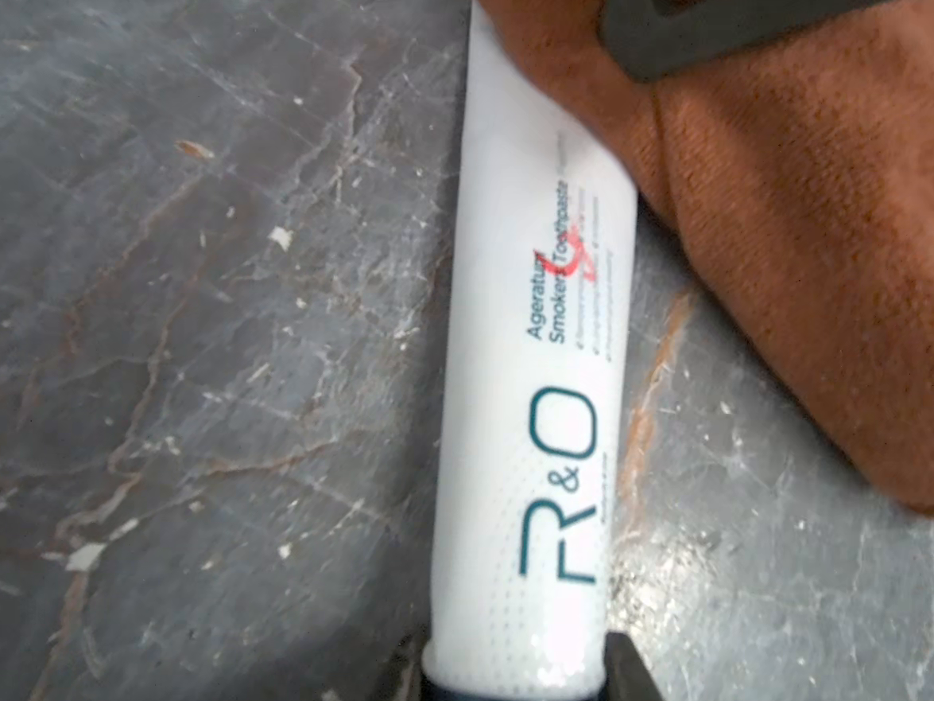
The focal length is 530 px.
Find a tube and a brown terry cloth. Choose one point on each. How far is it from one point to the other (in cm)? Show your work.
Tube: pixel (548, 191), depth ≈ 10.9 cm
Brown terry cloth: pixel (861, 171), depth ≈ 10.4 cm
Offset across the image ≈ 6.1 cm
Depth offset = 10.9 - 10.4 = 0.5 cm
Distance = √(offset across the image² + depth offset²) = √(6.1² + 0.5²) = 6.1 cm
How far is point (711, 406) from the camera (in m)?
0.128
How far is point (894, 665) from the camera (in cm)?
12.3
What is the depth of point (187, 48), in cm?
11.7
